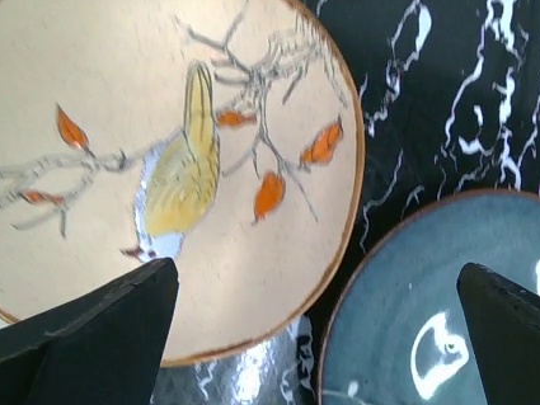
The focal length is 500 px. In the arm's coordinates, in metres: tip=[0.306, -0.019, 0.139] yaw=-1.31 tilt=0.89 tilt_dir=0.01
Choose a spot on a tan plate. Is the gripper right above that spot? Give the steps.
Tan plate: at (117, 74)
Going straight down, the gripper lands at: (255, 238)
Error right in the picture ~ -0.069 m
Error up in the picture ~ 0.080 m
Picture right, in the arm's axes = (cos(yaw), sin(yaw)) = (cos(-1.31), sin(-1.31)) = (0.258, -0.966)
Picture up, in the arm's axes = (-sin(yaw), cos(yaw)) = (0.966, 0.258)
Move = error right * picture right + error up * picture up = -0.069 * (0.258, -0.966) + 0.080 * (0.966, 0.258) = (0.059, 0.087) m
Goal = tip + move = (0.306, -0.019) + (0.059, 0.087) = (0.365, 0.068) m
Length of the move = sqrt(0.059**2 + 0.087**2) = 0.105 m
Lined up (within 0.02 m)? 0.105 >= 0.02, so no
